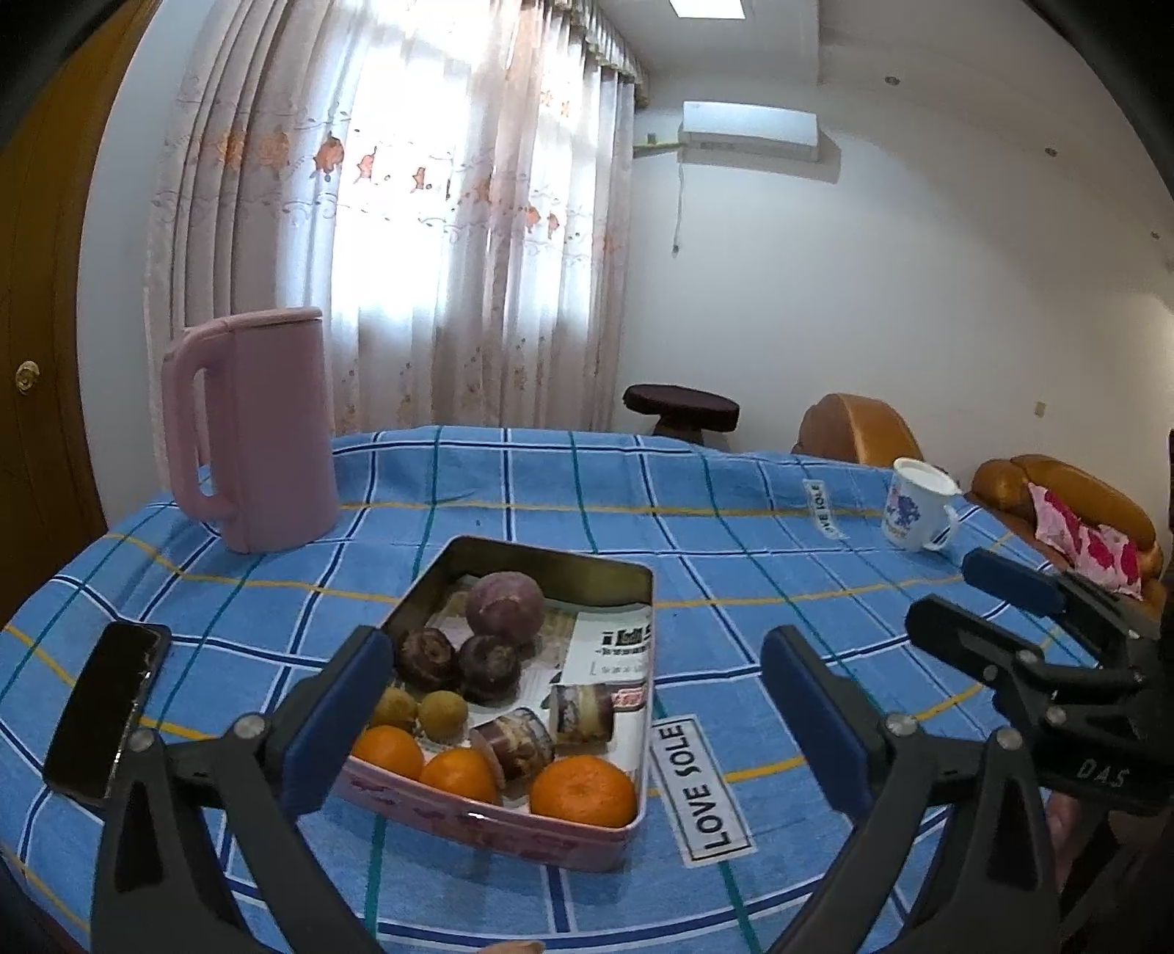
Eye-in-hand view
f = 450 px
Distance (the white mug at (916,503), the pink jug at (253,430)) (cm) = 71.4
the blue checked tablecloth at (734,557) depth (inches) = 16.5
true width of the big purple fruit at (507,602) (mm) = 51
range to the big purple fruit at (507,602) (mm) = 259
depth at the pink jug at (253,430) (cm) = 30.8
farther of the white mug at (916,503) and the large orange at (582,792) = white mug
